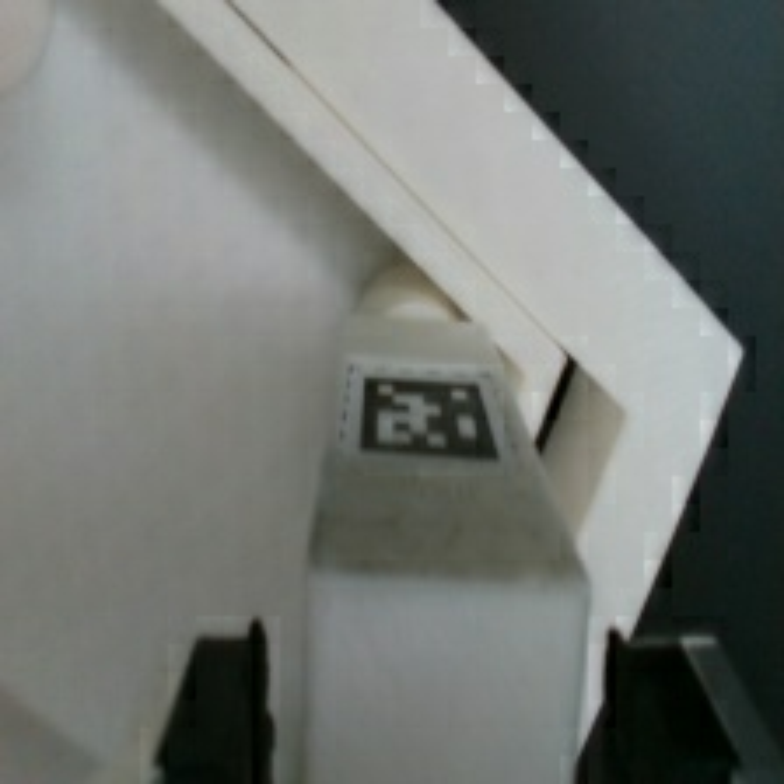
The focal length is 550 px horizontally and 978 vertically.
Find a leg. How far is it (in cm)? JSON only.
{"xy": [439, 526], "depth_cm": 6.4}
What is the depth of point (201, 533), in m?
0.15
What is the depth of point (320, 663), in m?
0.06
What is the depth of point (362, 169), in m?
0.11
